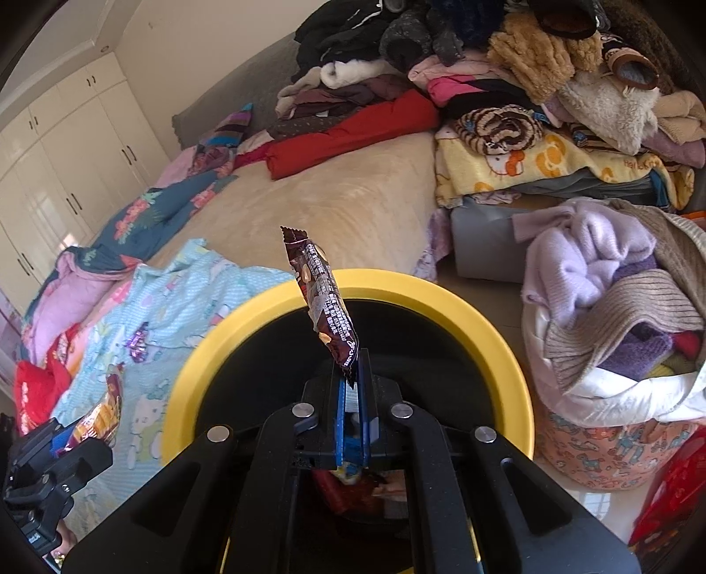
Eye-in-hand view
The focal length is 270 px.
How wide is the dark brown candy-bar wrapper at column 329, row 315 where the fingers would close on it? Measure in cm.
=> about 1.5cm
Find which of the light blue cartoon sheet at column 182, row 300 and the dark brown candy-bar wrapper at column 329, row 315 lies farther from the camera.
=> the light blue cartoon sheet
